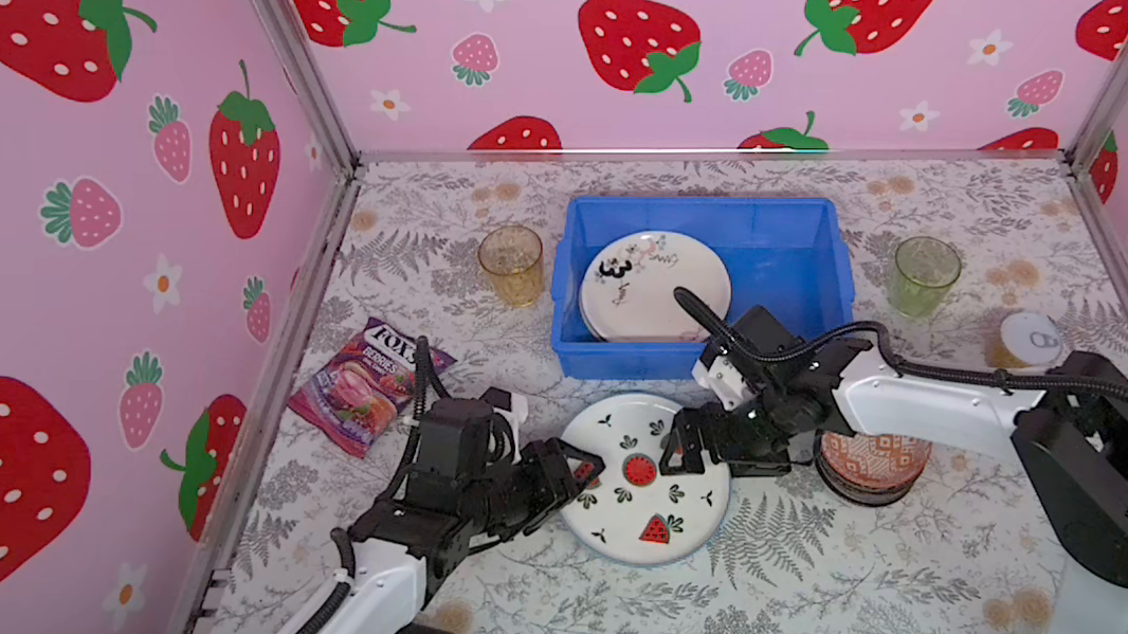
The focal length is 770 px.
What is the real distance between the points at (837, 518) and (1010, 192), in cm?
60.2
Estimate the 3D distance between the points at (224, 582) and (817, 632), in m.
0.64
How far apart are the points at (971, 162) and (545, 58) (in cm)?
69.3
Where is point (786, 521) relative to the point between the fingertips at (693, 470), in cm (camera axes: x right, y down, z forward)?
10.6, 5.8, 0.1
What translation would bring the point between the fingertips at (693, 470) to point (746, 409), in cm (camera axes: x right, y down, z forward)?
5.2, -8.9, -8.4
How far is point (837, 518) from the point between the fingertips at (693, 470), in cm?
17.3
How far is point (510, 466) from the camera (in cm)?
77.5
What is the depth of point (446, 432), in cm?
67.6
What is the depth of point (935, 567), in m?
0.84
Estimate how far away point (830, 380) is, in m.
0.66
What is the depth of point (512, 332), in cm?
103.7
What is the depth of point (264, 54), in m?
1.06
